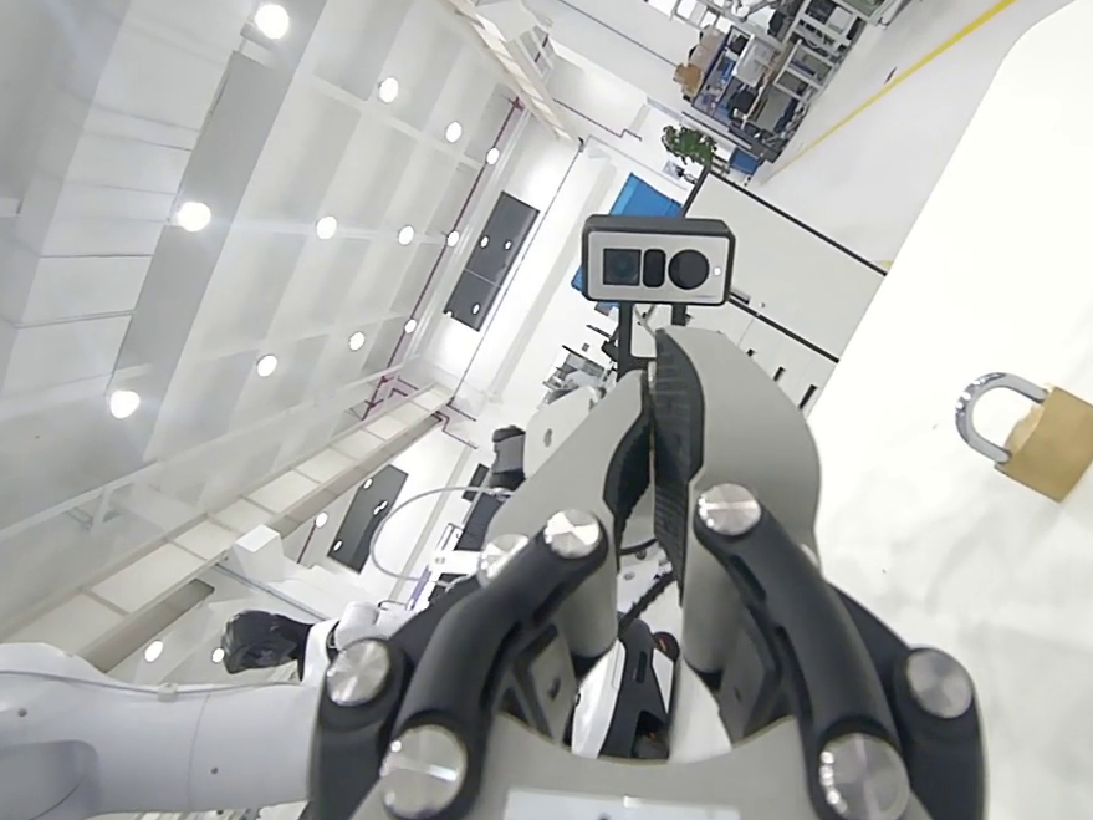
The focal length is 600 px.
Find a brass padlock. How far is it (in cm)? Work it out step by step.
Location: (1055, 442)
Endpoints: (1003, 472), (1047, 389)
Size in pixels = sqrt((1047 - 1003)^2 + (472 - 389)^2) = 94 px
Actual size: about 4.1 cm
Distance from the camera = focal length * actual size / size in pixels = 600 * 4.1 / 94 = 26.2 cm
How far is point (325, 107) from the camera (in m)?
4.105
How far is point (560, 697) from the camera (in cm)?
8.2
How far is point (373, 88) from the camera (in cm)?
448.5
